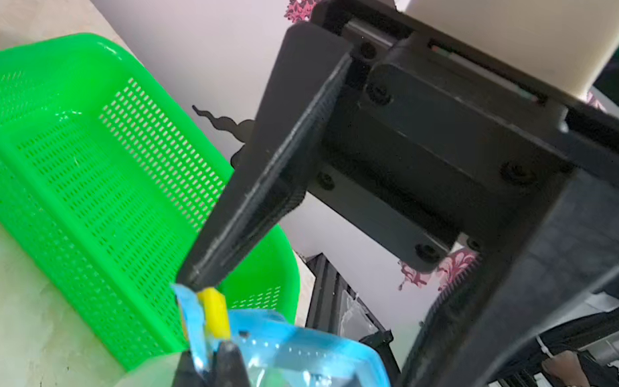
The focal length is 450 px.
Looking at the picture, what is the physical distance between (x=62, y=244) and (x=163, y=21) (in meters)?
0.54

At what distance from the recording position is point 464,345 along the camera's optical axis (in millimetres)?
108

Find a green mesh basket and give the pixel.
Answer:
[85,154]

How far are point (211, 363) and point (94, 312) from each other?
0.34 m

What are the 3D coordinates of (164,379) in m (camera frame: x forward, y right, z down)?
(0.120, -0.039, 0.045)

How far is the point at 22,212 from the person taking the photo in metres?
0.34

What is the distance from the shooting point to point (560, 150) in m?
0.12

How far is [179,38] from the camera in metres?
0.76

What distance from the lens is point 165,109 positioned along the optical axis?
536mm

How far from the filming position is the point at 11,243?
0.36 meters

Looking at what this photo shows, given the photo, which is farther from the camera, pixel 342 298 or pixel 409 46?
pixel 342 298

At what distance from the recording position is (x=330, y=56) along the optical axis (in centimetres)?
12.8

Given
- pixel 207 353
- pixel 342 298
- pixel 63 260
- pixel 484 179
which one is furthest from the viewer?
pixel 342 298

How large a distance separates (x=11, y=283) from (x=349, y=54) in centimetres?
36.2

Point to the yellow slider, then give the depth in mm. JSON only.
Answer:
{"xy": [211, 312], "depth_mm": 97}

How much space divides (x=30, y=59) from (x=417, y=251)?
1.246 feet

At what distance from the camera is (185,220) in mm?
575

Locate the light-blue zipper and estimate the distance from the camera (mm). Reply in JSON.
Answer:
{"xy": [334, 347], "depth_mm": 139}

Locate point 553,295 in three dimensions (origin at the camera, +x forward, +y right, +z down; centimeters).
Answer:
(11.2, 4.8, 1.8)

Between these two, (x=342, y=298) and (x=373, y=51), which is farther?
(x=342, y=298)
